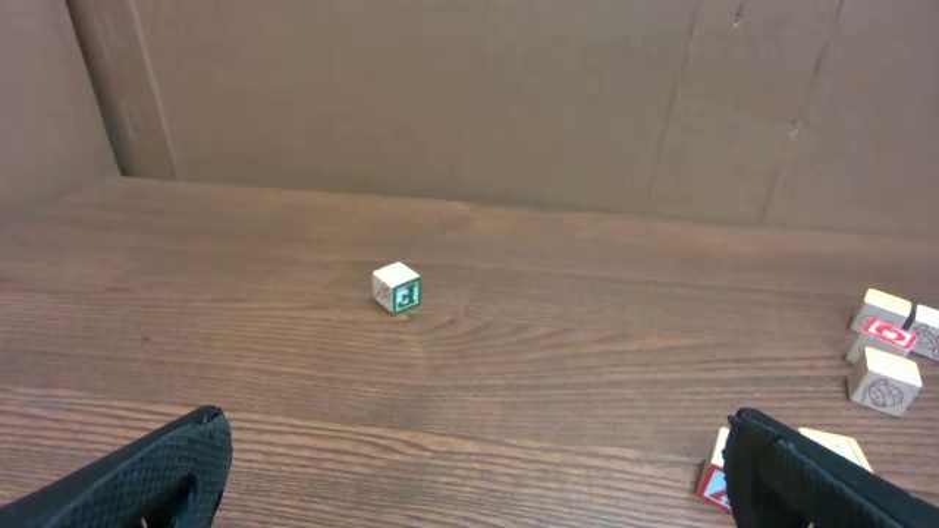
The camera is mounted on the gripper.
From which side of the photo should a sideways-moving cover start so that the red-lettered block at (712, 493) stays visible longer than the hammer-marked block at (885, 382), left or right?
Answer: right
If you convert top-origin pixel y to y-up coordinates using y' = height - y, which has the smaller y', the hammer-marked block at (885, 382) or the red-lettered block at (712, 493)?
Answer: the red-lettered block
If you removed whichever of the red-lettered block at (712, 493) or the hammer-marked block at (885, 382) is further right in the image, which would remain?
Answer: the red-lettered block
Zoomed in at the top of this image and scrolling down, which of the hammer-marked block at (885, 382) or the red-lettered block at (712, 493) comes into view first?
Answer: the hammer-marked block
